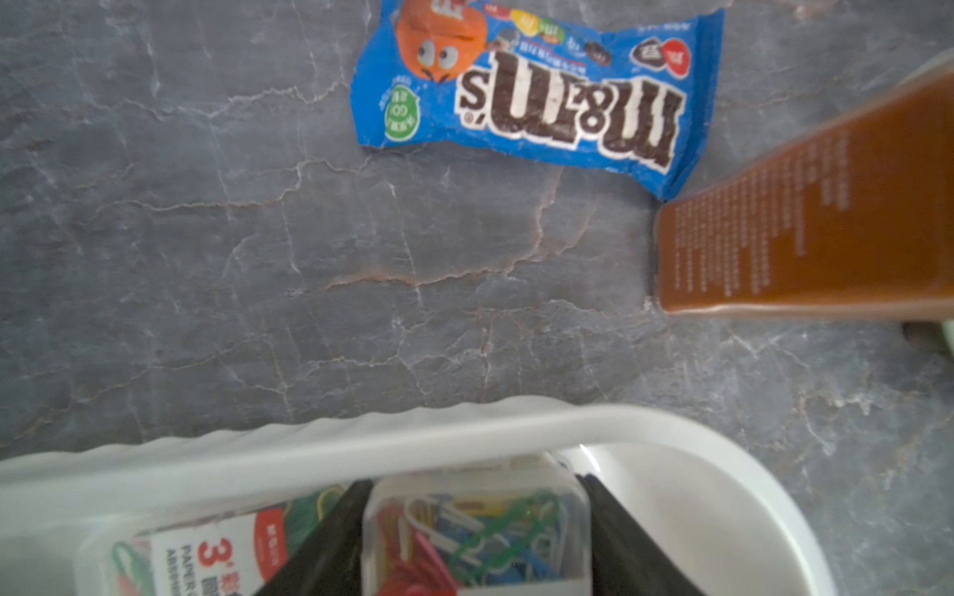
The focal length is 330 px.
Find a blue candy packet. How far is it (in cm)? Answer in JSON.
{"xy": [512, 81], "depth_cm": 10.9}
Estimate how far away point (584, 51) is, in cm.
12.0
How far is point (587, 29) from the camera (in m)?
0.128
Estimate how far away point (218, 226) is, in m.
0.116
